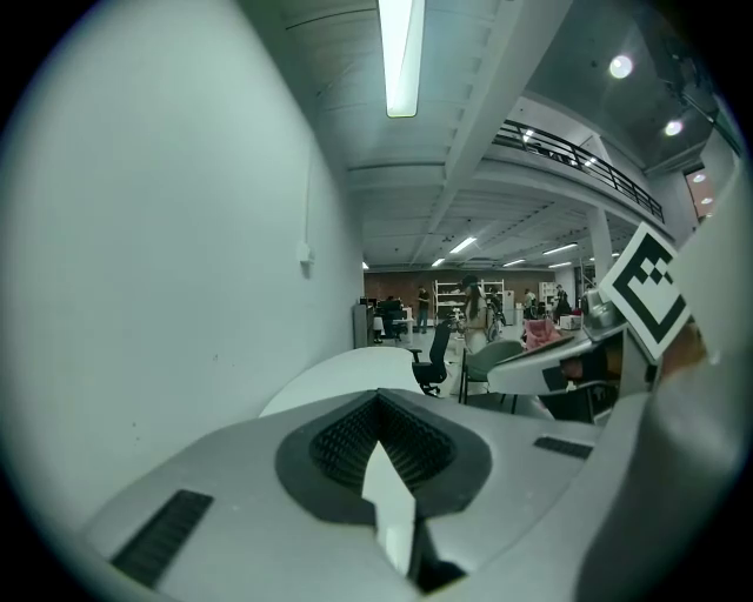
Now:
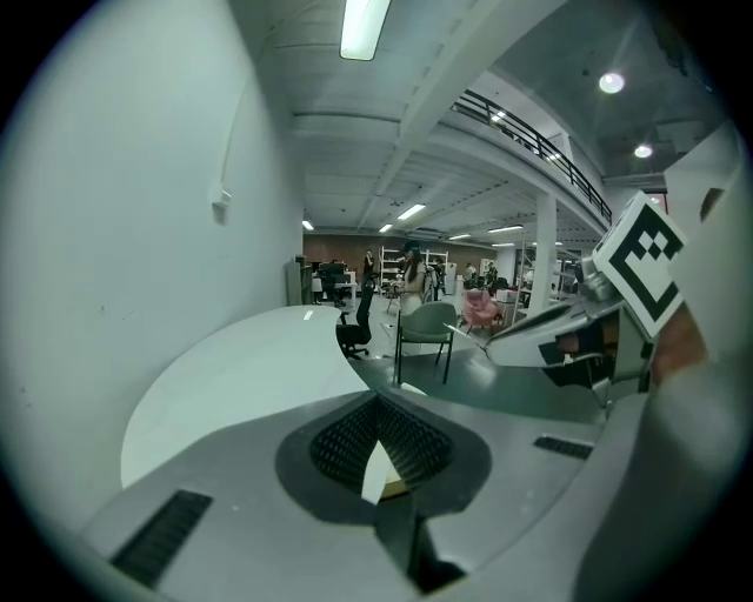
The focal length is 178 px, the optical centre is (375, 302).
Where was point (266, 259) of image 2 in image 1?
[338, 304]
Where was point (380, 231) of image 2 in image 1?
[433, 265]
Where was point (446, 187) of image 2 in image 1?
[494, 216]
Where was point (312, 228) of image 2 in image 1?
[367, 268]
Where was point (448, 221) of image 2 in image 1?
[501, 249]
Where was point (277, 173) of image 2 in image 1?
[342, 226]
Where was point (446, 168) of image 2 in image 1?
[492, 199]
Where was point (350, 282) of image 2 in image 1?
[406, 318]
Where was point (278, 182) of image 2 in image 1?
[343, 234]
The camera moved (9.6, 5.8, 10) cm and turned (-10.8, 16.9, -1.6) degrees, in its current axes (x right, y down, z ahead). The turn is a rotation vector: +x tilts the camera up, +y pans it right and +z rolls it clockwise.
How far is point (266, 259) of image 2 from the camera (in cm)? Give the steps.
Match in image 1: (338, 304)
Lens distortion: too large to triangulate
Estimated depth ≈ 116.7 cm
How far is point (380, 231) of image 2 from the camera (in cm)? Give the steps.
Match in image 1: (433, 265)
Lens distortion: small
Without the rotation = (433, 265) rotated by (10.8, -16.9, 1.6) degrees = (382, 232)
Shift in x = 382 - 380 = 2 px, too small to triangulate
Estimated depth ≈ 458.4 cm
